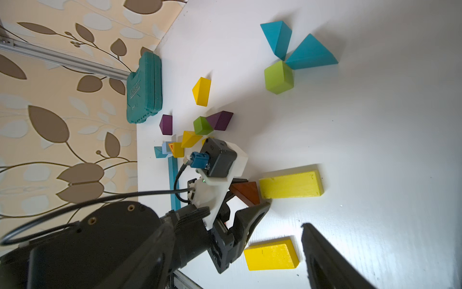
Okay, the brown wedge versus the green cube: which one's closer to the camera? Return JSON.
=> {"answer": "green cube"}
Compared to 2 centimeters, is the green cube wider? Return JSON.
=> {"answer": true}
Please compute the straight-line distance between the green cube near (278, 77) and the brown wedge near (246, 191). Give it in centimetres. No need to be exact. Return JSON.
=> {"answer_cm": 17}
